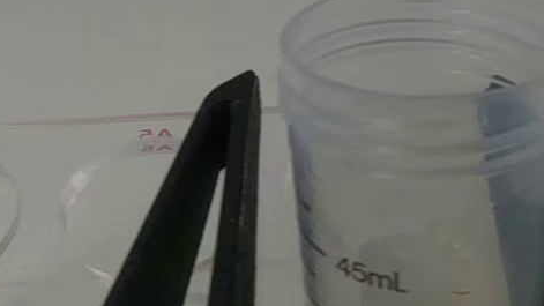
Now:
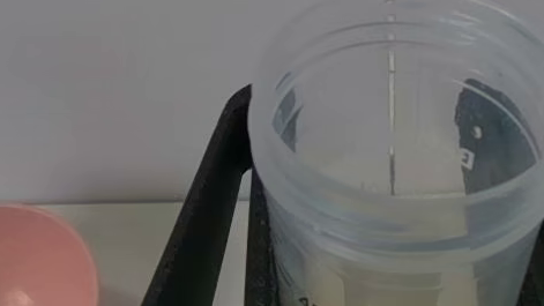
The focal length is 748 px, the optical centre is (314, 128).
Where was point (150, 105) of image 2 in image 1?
out of view
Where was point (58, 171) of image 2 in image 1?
out of view
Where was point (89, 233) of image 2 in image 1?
out of view
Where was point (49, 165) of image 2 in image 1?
out of view
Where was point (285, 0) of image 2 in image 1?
out of view
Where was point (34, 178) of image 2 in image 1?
out of view
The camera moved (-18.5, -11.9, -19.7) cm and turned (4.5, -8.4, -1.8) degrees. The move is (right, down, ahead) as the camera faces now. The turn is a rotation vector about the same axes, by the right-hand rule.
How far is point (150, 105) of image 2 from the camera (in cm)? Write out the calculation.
Match in image 1: out of view, so can't triangulate
Depth by eye: about 44.8 cm
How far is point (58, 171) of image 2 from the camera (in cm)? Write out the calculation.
Match in image 1: out of view, so can't triangulate
Depth by eye: about 49.5 cm
